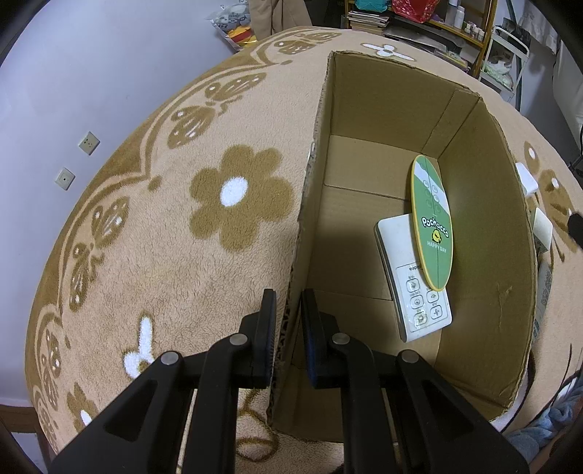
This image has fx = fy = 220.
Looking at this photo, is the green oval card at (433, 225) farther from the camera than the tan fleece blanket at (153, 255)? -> No.
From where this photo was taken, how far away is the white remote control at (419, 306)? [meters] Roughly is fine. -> Roughly 0.16 meters.
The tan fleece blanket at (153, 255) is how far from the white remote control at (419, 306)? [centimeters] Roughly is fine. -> Roughly 26 centimeters.
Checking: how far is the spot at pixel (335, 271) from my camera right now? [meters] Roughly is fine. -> Roughly 0.18 meters.
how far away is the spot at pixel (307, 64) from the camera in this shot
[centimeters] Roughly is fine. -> Roughly 29 centimeters.
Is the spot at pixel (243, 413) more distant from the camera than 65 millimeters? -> Yes.
